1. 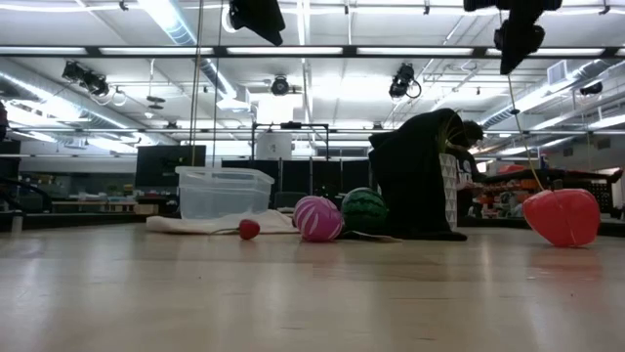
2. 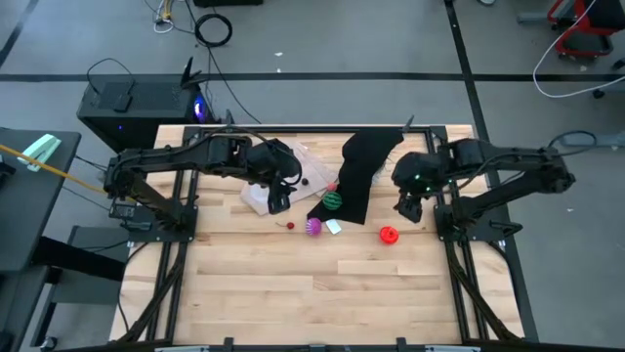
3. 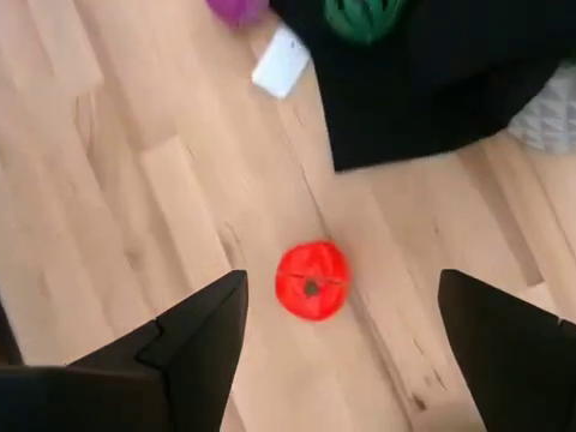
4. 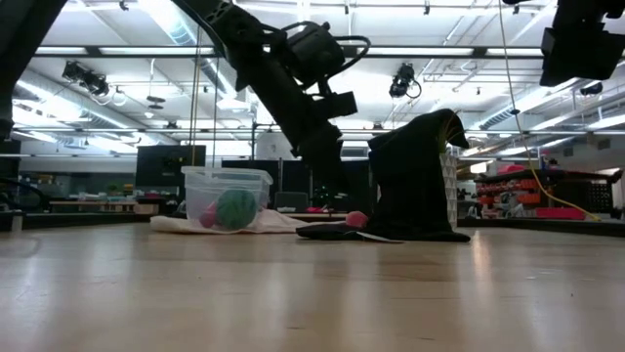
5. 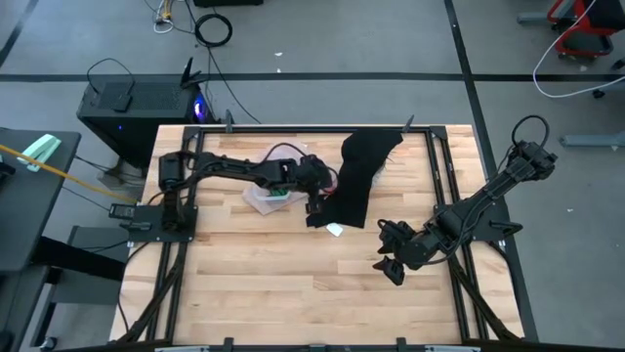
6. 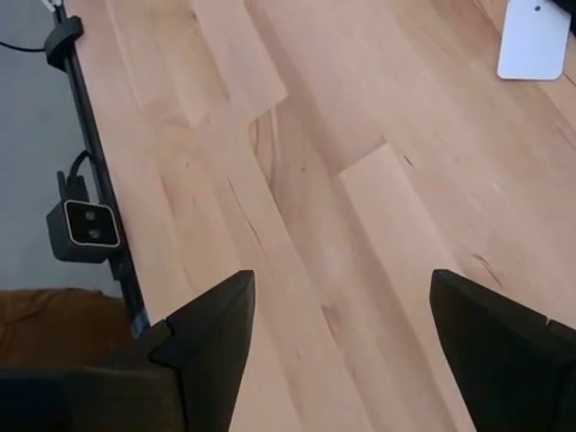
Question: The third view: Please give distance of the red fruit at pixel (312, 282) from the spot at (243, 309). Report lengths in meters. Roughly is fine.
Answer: About 0.18 meters.

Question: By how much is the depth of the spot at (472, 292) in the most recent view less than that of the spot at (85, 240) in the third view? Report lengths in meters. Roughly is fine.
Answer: 0.30 meters.

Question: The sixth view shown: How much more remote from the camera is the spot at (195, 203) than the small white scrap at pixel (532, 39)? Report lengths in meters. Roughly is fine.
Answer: About 0.11 meters.

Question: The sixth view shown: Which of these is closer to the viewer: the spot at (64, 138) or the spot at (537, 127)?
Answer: The spot at (537, 127).

